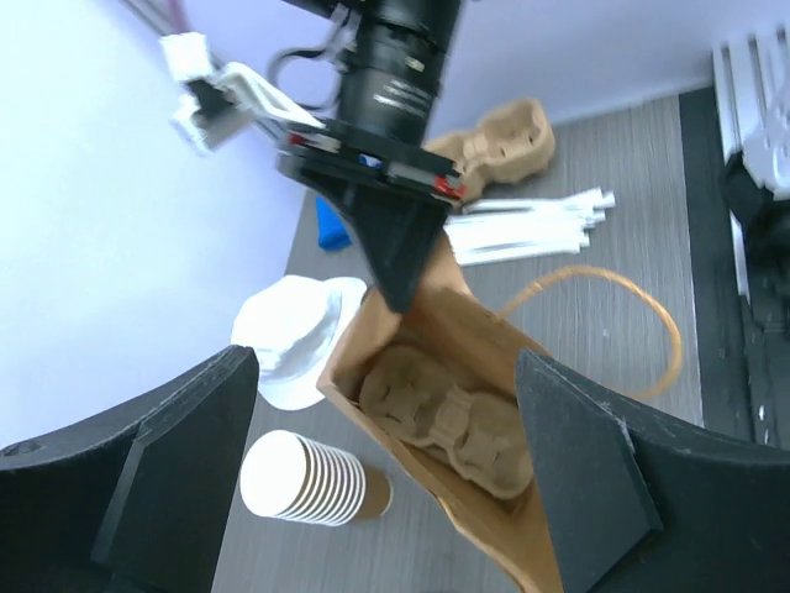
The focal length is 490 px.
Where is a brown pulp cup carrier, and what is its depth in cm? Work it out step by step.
Pixel: (511, 142)
Edge pixels: (480, 120), (509, 183)
Span in the image = √((509 - 480)² + (183 - 120)²) = 69 px
True span ≈ 10.8 cm
Depth = focal length · true span / span in the image = 490 · 10.8 / 69 = 76.7 cm
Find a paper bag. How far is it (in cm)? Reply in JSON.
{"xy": [448, 321], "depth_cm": 35.7}
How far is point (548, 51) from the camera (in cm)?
70.2
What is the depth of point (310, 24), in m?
0.74
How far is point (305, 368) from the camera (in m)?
0.79
